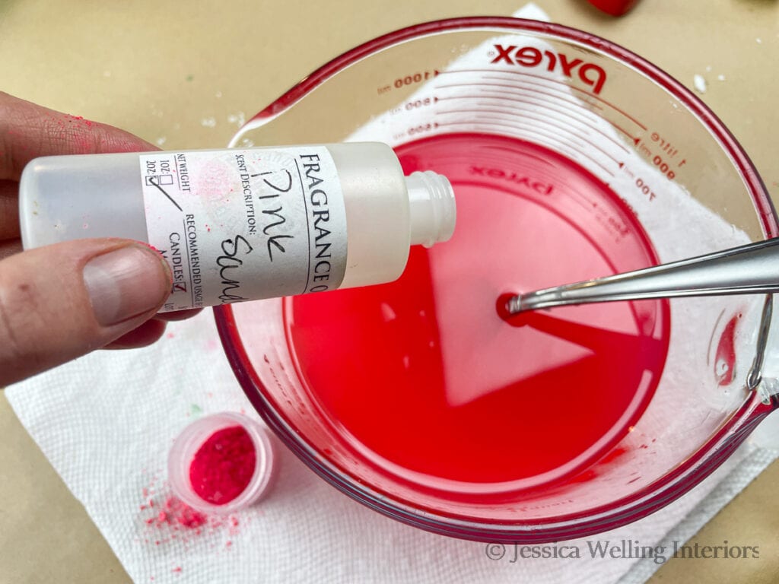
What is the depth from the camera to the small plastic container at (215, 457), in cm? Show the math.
Edge pixels: (167, 463), (276, 463)
Physical span across the line of sight ≈ 3.4 cm
Span in pixels = 276 − 167 = 109 px
Focal length ≈ 550 px
Depth = focal length × physical span / span in pixels = 550 × 3.4 / 109 = 17.2 cm
